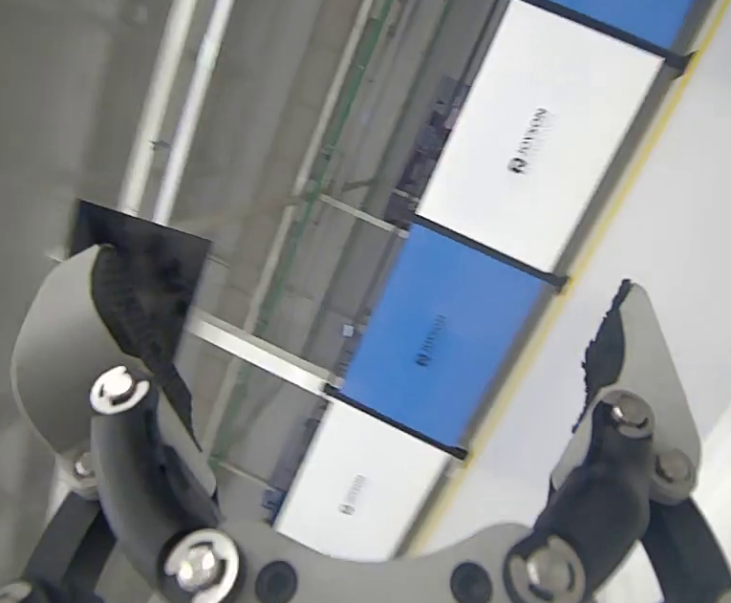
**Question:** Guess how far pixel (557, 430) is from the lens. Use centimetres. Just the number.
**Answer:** 218.0

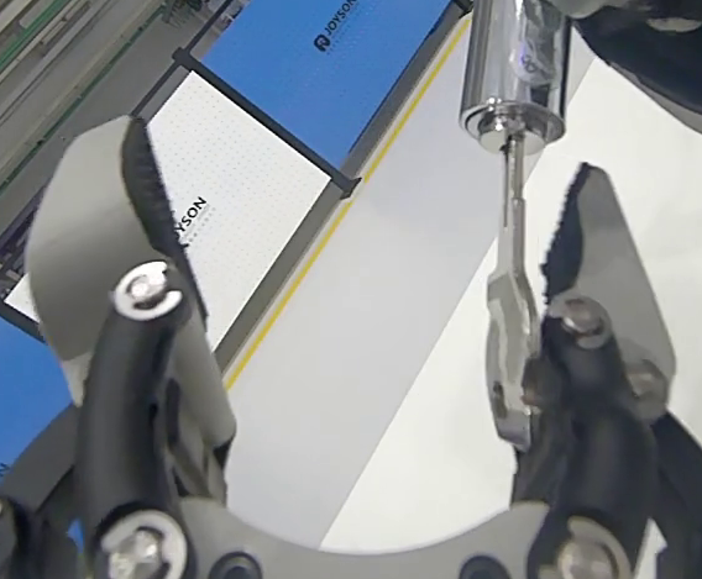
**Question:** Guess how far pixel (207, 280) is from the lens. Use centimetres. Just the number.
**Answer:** 300.2

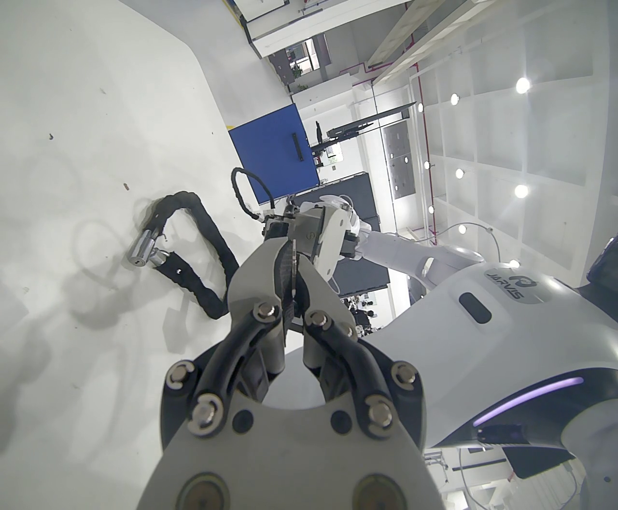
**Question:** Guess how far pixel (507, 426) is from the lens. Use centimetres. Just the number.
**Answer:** 28.3

